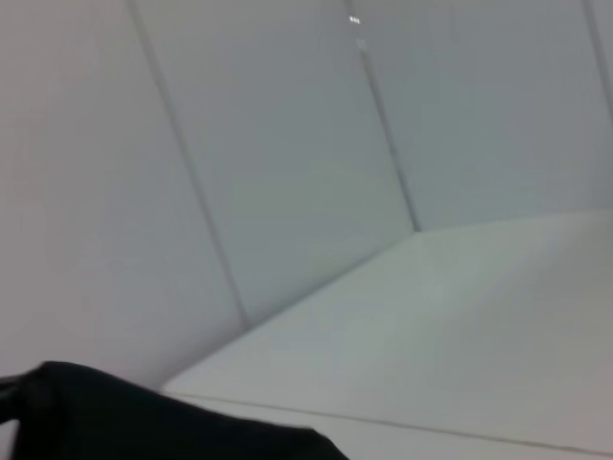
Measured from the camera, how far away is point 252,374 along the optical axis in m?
0.875

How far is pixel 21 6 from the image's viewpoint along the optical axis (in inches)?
35.68

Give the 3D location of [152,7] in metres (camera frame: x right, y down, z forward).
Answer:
(-0.217, -0.314, 1.016)

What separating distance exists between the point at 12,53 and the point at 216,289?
41.4 cm

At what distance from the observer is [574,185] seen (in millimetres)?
1070

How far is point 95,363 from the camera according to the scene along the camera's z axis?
939mm

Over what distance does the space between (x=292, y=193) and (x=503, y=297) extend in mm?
421

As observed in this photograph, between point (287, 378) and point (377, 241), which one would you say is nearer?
point (287, 378)

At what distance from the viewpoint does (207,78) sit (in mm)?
1061

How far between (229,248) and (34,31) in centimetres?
39.3

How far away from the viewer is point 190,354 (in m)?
1.022

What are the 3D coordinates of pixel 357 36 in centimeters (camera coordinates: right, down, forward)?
(8.8, -33.7, 124.2)

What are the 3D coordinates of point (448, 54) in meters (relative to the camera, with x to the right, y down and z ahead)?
(0.225, -0.278, 1.134)

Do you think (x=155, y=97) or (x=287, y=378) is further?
(x=155, y=97)

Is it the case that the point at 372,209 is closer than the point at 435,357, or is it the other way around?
the point at 435,357

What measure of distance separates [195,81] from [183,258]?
10.26 inches

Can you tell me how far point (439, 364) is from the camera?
0.712 m

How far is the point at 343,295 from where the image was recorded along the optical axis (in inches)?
42.30

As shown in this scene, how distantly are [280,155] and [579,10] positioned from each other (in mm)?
478

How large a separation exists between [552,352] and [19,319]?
0.616 metres

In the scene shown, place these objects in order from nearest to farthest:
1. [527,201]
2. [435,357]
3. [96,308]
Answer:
1. [435,357]
2. [96,308]
3. [527,201]

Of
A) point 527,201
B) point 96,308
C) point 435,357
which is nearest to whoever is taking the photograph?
point 435,357

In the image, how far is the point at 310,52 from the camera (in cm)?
118.1
